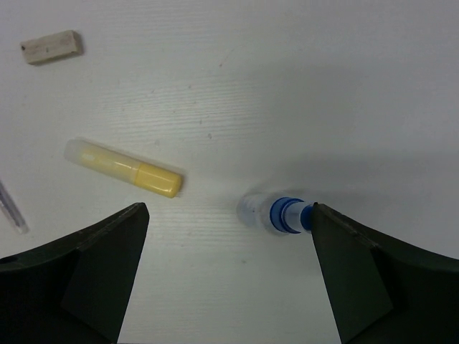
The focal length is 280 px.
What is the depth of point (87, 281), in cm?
8.9
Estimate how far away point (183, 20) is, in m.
0.262
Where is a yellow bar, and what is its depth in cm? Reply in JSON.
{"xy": [123, 167], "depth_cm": 26.8}
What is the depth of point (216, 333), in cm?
29.3
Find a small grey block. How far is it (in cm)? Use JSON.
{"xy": [50, 46], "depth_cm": 26.6}
